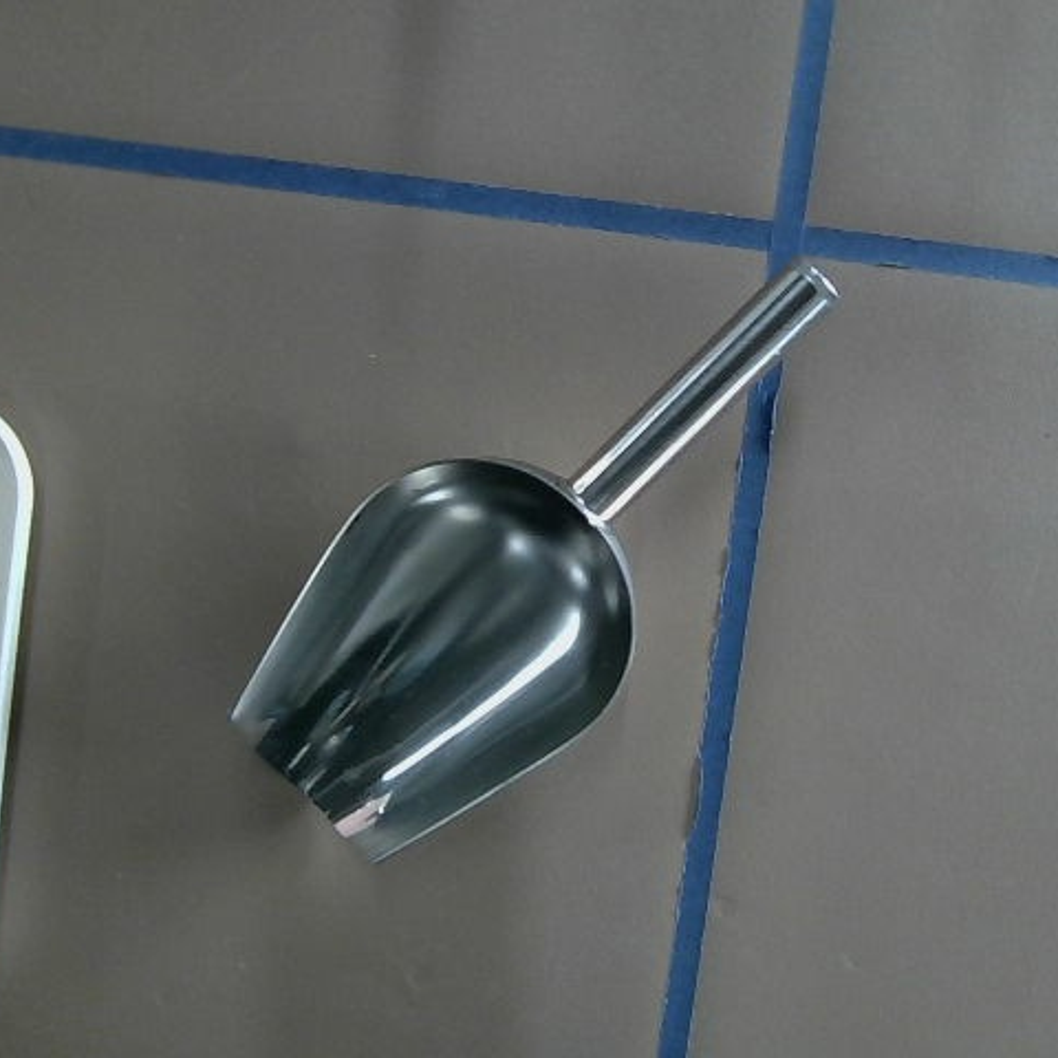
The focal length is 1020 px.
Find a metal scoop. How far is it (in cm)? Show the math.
Position in the image: (455, 638)
Edge pixels: (303, 787), (819, 271)
Apparent size = √((819 − 303)² + (787 − 271)²) = 730 px
True size ≈ 23.5 cm
Depth = focal length × true size ÷ apparent size = 1020 × 23.5 ÷ 730 = 32.8 cm
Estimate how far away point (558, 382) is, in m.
0.348
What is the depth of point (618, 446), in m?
0.305
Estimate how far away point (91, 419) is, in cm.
35.3
